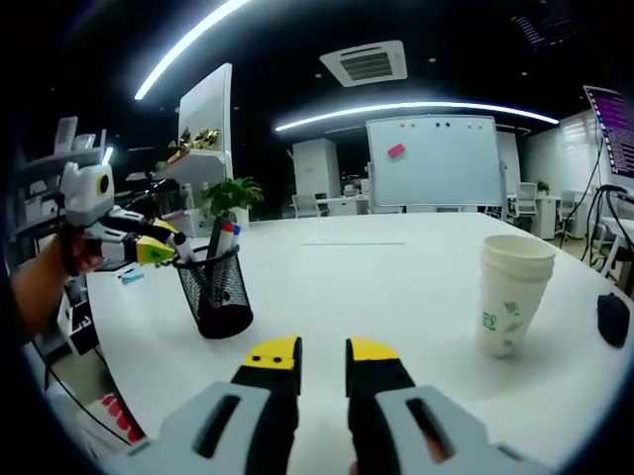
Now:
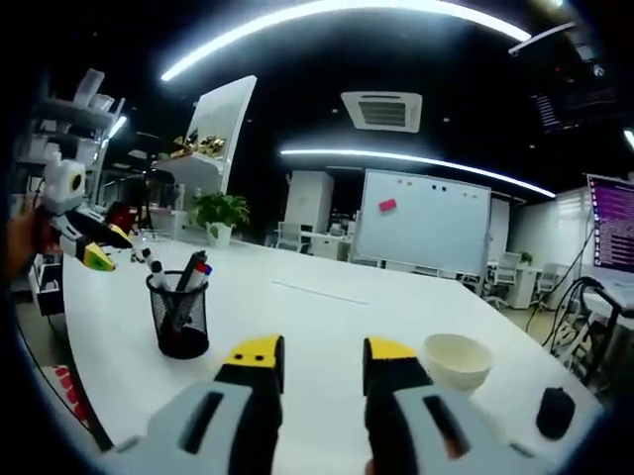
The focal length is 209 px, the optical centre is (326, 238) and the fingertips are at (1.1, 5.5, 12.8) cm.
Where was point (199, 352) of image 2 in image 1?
[244, 326]
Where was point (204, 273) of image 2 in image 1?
[233, 233]
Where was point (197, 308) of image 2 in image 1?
[233, 277]
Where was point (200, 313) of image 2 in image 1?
[238, 282]
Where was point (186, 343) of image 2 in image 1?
[228, 321]
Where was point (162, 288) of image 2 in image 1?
[191, 261]
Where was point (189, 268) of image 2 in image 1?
[216, 233]
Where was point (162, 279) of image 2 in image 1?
[189, 252]
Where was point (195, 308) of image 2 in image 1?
[231, 278]
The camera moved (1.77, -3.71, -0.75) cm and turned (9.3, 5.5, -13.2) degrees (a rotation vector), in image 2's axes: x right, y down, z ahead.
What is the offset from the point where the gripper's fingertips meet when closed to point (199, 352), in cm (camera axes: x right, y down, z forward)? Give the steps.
Match in image 1: (244, 326)
Lens distortion: too large to triangulate
Depth ≈ 20.7 cm
Right of the camera ≈ -16.8 cm
Down from the camera ≈ 15.1 cm
From the fingertips = (right, down, depth) − fingertips = (-16.8, 15.1, 20.7) − (1.1, 5.5, 12.8) = (-17.9, 9.6, 7.9) cm
Would the fingertips close on that exact spot? no
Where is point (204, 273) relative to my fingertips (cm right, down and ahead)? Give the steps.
Match in image 1: (233, 233)
Lens distortion: too large to triangulate
Depth ≈ 21.2 cm
Right of the camera ≈ -14.3 cm
Down from the camera ≈ 4.1 cm
From the fingertips = (right, down, depth) − fingertips = (-14.3, 4.1, 21.2) − (1.1, 5.5, 12.8) = (-15.4, -1.4, 8.4) cm
Would the fingertips close on that exact spot? no
